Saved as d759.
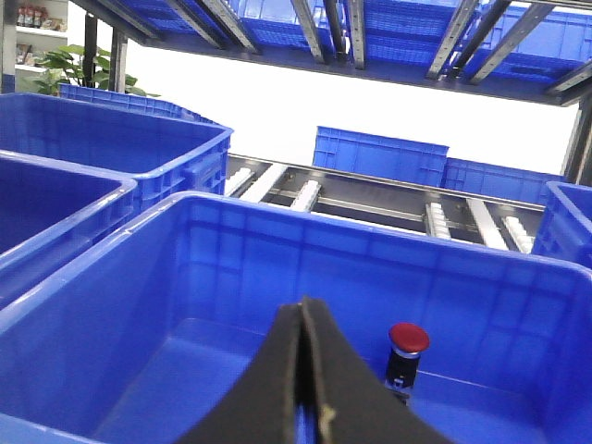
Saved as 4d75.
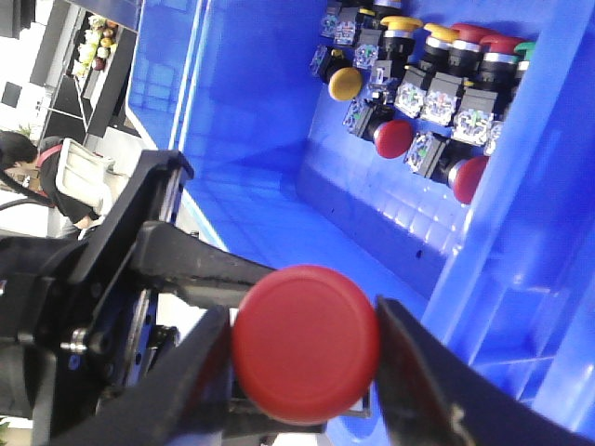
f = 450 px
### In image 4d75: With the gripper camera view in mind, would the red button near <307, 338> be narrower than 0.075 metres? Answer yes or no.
yes

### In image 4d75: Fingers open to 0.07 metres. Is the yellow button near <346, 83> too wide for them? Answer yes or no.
no

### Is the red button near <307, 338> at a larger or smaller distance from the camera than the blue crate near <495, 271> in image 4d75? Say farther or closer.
closer

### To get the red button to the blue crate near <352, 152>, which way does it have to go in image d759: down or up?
up

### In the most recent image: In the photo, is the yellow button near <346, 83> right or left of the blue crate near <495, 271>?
left

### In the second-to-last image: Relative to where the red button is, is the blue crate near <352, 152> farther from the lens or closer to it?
farther

